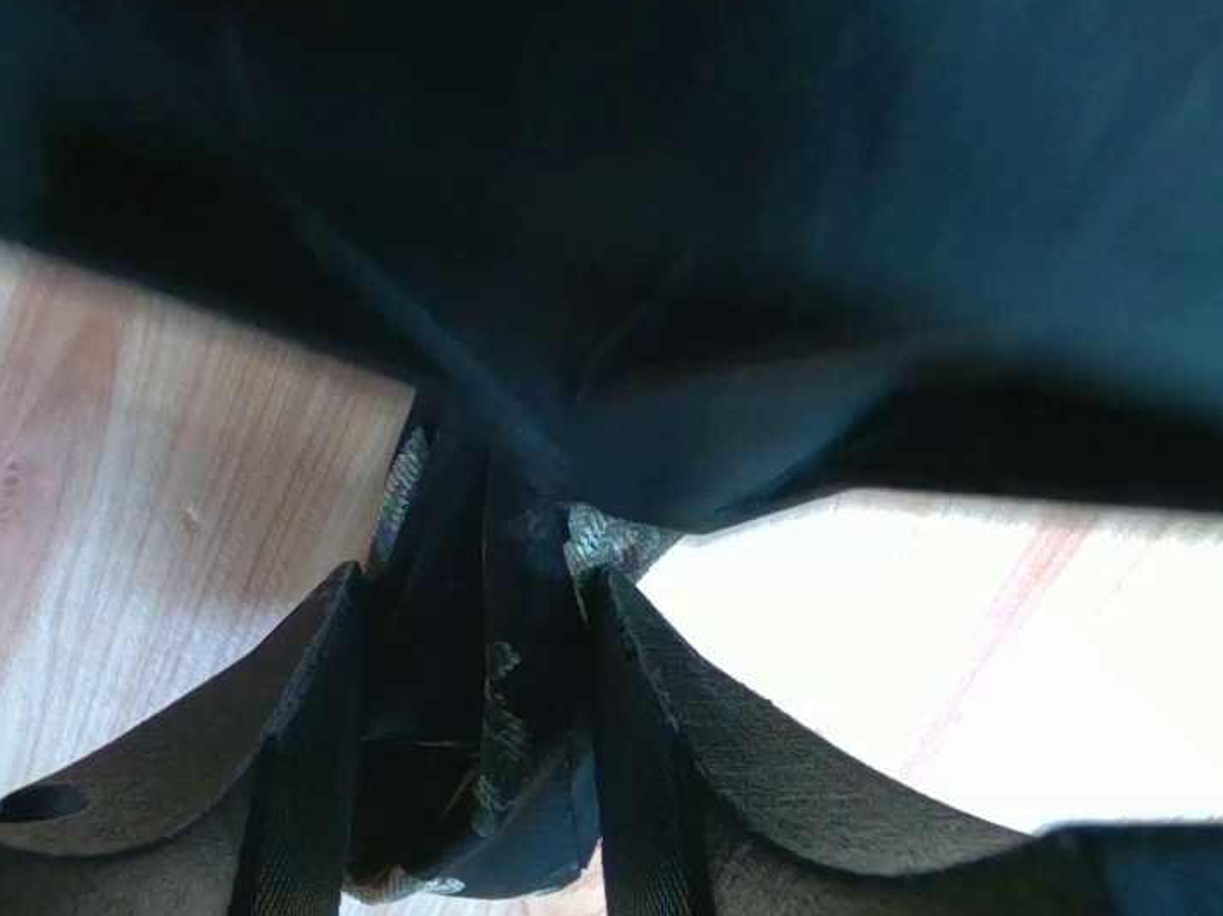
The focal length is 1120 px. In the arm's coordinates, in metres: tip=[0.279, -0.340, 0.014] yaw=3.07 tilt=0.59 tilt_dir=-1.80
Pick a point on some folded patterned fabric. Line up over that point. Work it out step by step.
Folded patterned fabric: pixel (484, 672)
Going straight down, the gripper lands at: (476, 590)
Error right in the image ≈ -0.001 m
Error up in the image ≈ -0.002 m
Image right, in the arm's axes = (cos(yaw), sin(yaw)) = (cos(3.07), sin(3.07)) = (-0.997, 0.072)
Image up, in the arm's axes = (-sin(yaw), cos(yaw)) = (-0.072, -0.997)
Move = error right × image right + error up × image up = -0.001 × (-0.997, 0.072) + (-0.002) × (-0.072, -0.997) = (0.001, 0.002) m
Target = tip + move = (0.279, -0.340) + (0.001, 0.002) = (0.280, -0.338) m
Length of the move = √(0.001² + 0.002²) = 0.002 m
Already lined up (within 0.02 m)? 0.002 < 0.02, so yes
